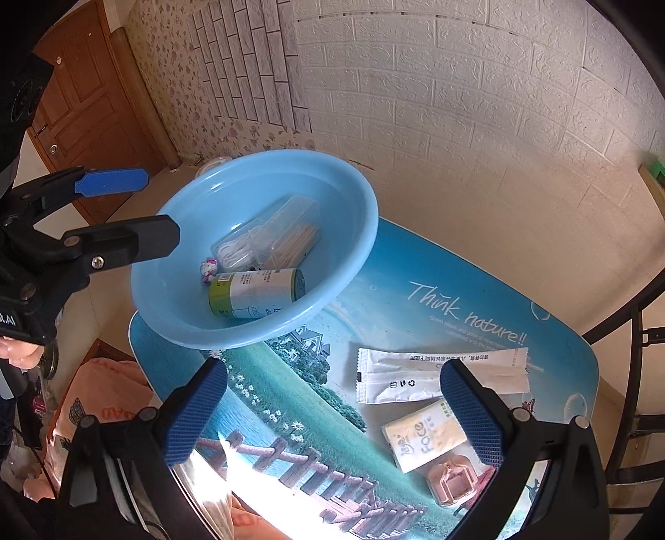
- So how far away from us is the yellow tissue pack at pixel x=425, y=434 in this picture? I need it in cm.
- The yellow tissue pack at pixel x=425, y=434 sits about 17.2 centimeters away.
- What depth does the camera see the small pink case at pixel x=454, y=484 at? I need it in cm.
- Roughly 14.3 centimeters.
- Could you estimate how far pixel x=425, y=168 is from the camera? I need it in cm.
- Pixel x=425, y=168 sits about 58.6 centimeters away.
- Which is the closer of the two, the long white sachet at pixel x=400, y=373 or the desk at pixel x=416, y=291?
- The long white sachet is closer to the camera.
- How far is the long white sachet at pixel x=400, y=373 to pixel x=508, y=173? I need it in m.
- About 0.522 meters.
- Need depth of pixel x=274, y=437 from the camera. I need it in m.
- Looks like 0.198 meters.
